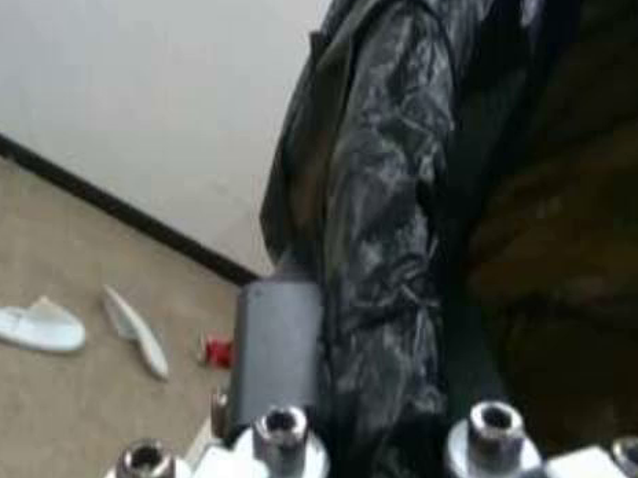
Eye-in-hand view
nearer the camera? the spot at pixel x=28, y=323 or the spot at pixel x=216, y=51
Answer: The spot at pixel x=28, y=323
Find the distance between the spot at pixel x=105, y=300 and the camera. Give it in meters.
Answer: About 1.54 metres
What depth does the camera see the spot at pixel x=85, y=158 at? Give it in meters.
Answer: About 1.98 metres
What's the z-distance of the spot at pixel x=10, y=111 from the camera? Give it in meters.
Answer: About 1.90 metres
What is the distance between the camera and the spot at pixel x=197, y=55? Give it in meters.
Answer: About 1.99 metres
